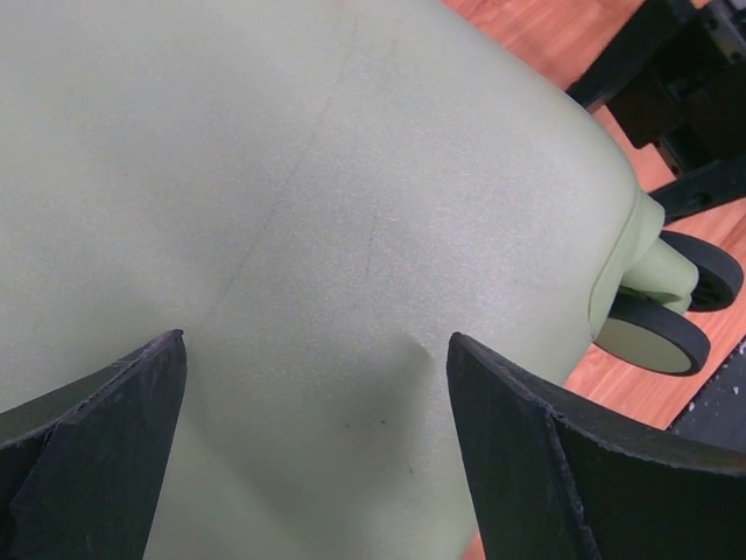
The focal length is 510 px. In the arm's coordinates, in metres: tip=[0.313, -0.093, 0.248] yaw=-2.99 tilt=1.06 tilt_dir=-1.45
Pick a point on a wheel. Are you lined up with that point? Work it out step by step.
Wheel: at (720, 273)
Going straight down, the gripper lands at: (313, 345)
Error right in the image ~ 0.177 m
Error up in the image ~ 0.036 m
Image right, in the arm's axes = (cos(yaw), sin(yaw)) = (cos(-2.99), sin(-2.99)) = (-0.989, -0.151)
Image up, in the arm's axes = (-sin(yaw), cos(yaw)) = (0.151, -0.989)
Move = error right * image right + error up * image up = 0.177 * (-0.989, -0.151) + 0.036 * (0.151, -0.989) = (-0.170, -0.062) m
Goal = tip + move = (0.313, -0.093) + (-0.170, -0.062) = (0.143, -0.155) m
Distance to move = sqrt((-0.170)**2 + (-0.062)**2) = 0.181 m
Lined up (within 0.02 m)? 0.181 >= 0.02, so no
